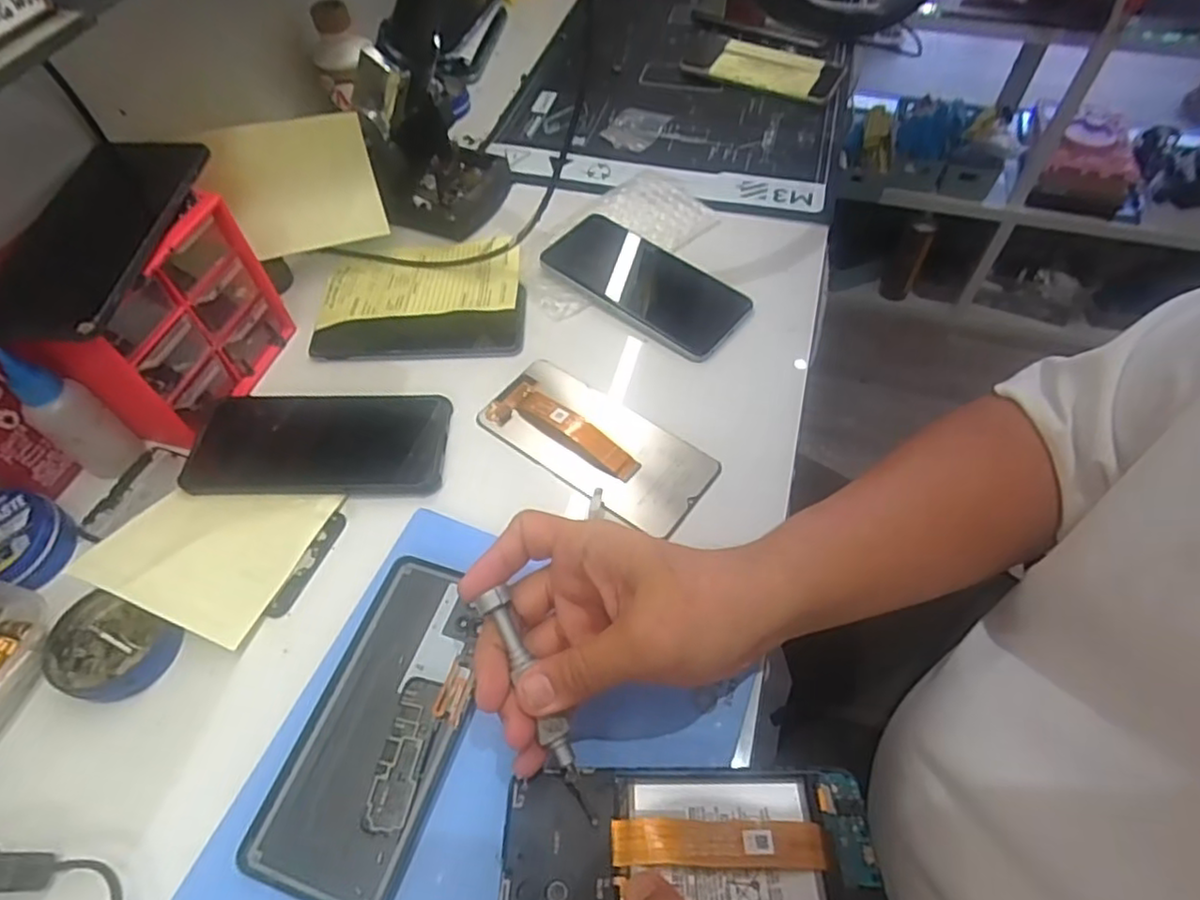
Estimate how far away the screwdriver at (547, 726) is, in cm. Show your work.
Edges: (488, 590), (593, 825)
True span across the view ≈ 11.8 cm
Span in pixels = √((593 - 488)² + (825 - 590)²) = 257 px
Focal length ≈ 650 px
Depth = focal length · true span / span in pixels = 650 · 11.8 / 257 = 29.8 cm
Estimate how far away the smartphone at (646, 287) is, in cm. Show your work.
Edges: (560, 236), (730, 334)
True span across the view ≈ 15.5 cm
Span in pixels = √((730 - 560)² + (334 - 236)²) = 196 px
Depth = focal length · true span / span in pixels = 650 · 15.5 / 196 = 51.4 cm
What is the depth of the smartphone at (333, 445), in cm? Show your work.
Edges: (194, 445), (446, 445)
True span across the view ≈ 17.1 cm
Span in pixels = 446 - 194 = 252 px
Depth = focal length · true span / span in pixels = 650 · 17.1 / 252 = 44.1 cm
